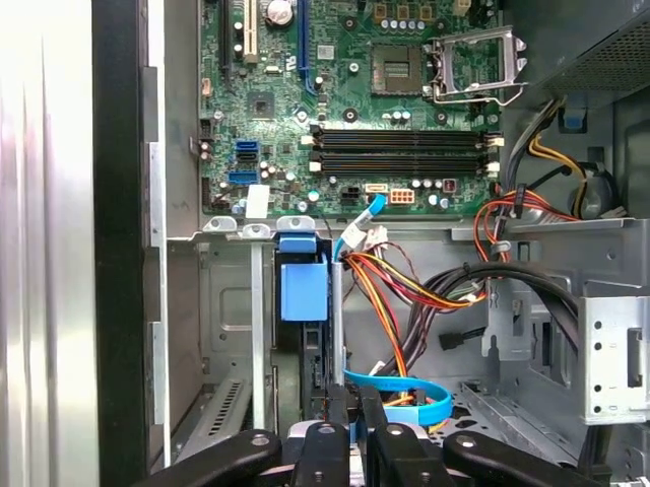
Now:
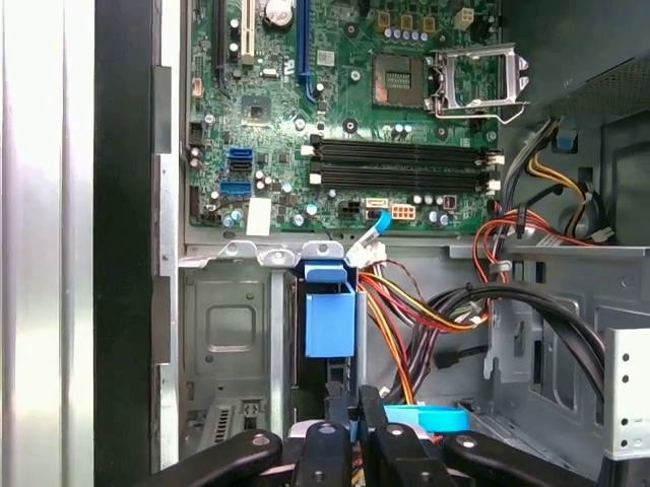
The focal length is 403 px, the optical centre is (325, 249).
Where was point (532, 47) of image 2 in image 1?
[531, 27]
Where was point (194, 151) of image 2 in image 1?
[204, 145]
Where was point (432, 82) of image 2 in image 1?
[430, 69]
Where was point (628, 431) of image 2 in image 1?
[601, 398]
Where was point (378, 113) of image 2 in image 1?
[377, 102]
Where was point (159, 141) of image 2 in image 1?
[148, 131]
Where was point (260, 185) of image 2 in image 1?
[264, 174]
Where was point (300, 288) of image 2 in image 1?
[277, 259]
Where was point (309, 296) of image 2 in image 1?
[283, 266]
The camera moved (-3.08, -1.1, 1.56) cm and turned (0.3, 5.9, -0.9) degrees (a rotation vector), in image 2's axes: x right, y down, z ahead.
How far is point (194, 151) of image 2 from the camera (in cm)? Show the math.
Same point in image 1: (204, 145)
Lens distortion: small
Corrected for the turn = (204, 145) rotated by (-0.3, -5.9, 0.9) degrees = (159, 141)
Shift in x = 159 - 194 = -35 px
Pixels from centre = 159 - 325 = -166 px
Depth = (focal length × move right - pixels from centre × move ahead) / shift = (403 × (-3.08) - (-166) × 1.56) / (-35) = (-1241.24 - (-258.96)) / (-35) = -982.28 / (-35) = 28.1 cm
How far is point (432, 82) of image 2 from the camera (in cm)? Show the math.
Same point in image 1: (430, 69)
Lens distortion: small
Corrected for the turn = (430, 69) rotated by (-0.3, -5.9, 0.9) degrees = (389, 77)
Shift in x = 389 - 432 = -43 px
Pixels from centre = 389 - 325 = 64 px
Depth = (focal length × move right - pixels from centre × move ahead) / shift = (403 × (-3.08) - 64 × 1.56) / (-43) = (-1241.24 - 99.84) / (-43) = -1341.08 / (-43) = 31.2 cm
